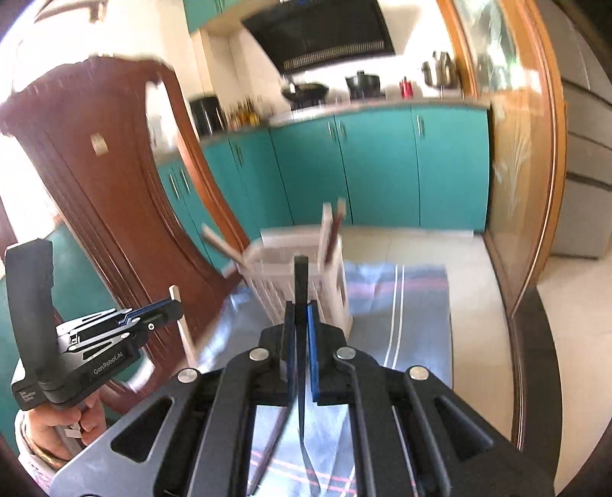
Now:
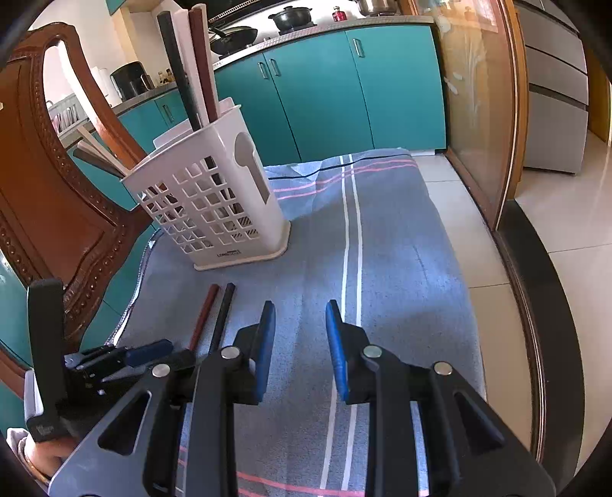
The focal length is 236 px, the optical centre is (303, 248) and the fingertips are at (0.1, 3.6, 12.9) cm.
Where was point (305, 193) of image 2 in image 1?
[365, 296]
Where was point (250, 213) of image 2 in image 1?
[334, 316]
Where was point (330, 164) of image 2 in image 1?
[388, 276]
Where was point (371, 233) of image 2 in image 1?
[406, 341]
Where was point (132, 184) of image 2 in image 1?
[251, 275]
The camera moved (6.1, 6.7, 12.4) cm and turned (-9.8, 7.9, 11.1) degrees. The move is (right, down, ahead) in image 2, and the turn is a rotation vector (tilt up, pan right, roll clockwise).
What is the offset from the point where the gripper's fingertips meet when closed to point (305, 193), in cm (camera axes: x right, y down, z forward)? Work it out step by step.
Match in image 1: (365, 296)
Lens distortion: small
Without the rotation = (365, 296) rotated by (9.8, -7.9, -11.1) degrees = (335, 245)
Disparity in y = 245 - 193 = 52 px
Pixels from centre = 245 - 248 = -3 px
Depth = (focal length * move down - pixels from centre * move ahead) / disparity = (236 * 6.7 - (-3) * 12.4) / 52 = (1581.2 - (-37.2)) / 52 = 1618.4 / 52 = 31.1 cm
Right of the camera: about 0.3 cm
Down from the camera: about -7.5 cm
From the fingertips = (right, down, depth) - fingertips = (0.3, -7.5, 31.1) - (0.1, 3.6, 12.9) = (0.2, -11.1, 18.2) cm
Between the fingers? no
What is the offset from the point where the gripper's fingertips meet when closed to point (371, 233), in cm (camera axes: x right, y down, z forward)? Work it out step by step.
Match in image 1: (406, 341)
Lens distortion: too large to triangulate
Depth: about 21.2 cm
Right of the camera: about 6.3 cm
Down from the camera: about -1.4 cm
From the fingertips = (right, down, depth) - fingertips = (6.3, -1.4, 21.2) - (0.1, 3.6, 12.9) = (6.2, -5.0, 8.3) cm
Between the fingers? no
